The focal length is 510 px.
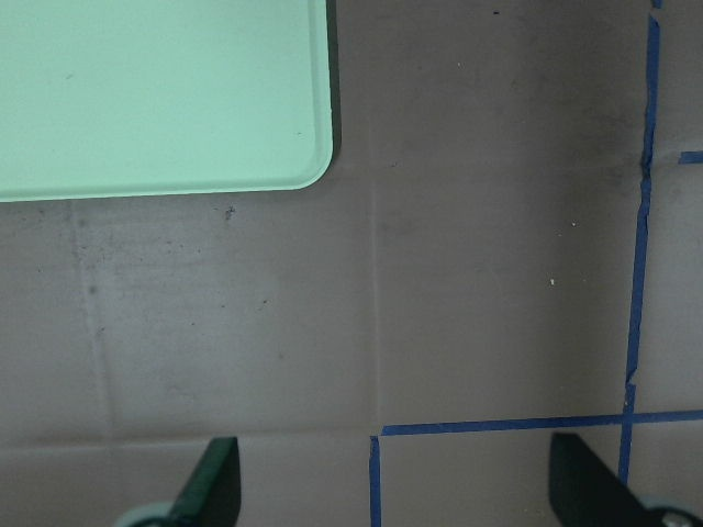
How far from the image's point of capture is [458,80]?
415mm

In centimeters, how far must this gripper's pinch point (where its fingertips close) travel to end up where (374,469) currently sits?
35.4

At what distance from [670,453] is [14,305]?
623 millimetres

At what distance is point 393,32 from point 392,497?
421 millimetres

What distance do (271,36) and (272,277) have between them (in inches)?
7.74

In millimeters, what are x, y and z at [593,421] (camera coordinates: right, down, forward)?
(228, 148, 482)

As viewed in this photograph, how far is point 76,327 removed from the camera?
44.9 cm

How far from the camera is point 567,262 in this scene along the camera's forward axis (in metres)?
0.450

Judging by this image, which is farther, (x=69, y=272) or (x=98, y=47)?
(x=69, y=272)

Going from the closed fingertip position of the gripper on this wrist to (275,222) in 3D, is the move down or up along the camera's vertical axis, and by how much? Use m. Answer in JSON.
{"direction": "up", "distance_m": 0.094}

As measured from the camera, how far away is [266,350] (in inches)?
18.06

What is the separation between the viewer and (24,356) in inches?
17.83

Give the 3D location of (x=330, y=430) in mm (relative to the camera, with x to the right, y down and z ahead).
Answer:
(-21, 155, 477)

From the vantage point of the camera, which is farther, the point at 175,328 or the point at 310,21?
the point at 175,328

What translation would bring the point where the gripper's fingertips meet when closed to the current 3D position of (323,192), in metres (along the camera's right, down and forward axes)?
(-0.037, -0.119, 0.271)

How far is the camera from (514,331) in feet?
1.514

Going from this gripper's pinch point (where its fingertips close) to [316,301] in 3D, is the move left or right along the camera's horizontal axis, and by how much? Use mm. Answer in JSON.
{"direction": "left", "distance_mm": 44}

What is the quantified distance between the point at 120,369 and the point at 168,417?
62mm

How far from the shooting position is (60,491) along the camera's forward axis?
0.481 meters

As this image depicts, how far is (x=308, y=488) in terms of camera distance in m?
0.488

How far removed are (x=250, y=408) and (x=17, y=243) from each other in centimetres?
24.7

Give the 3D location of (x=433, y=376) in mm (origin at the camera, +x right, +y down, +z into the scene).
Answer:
(74, 102, 468)

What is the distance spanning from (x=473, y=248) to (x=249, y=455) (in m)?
0.282

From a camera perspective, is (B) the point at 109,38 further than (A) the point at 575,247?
No

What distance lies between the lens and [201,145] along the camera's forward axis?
1.379 feet
